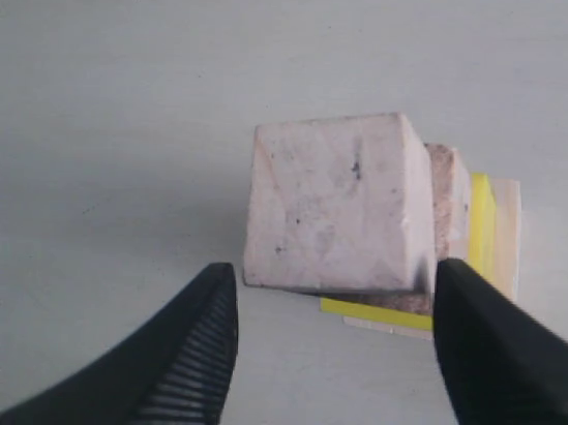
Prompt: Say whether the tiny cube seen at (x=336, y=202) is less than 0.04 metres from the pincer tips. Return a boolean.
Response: True

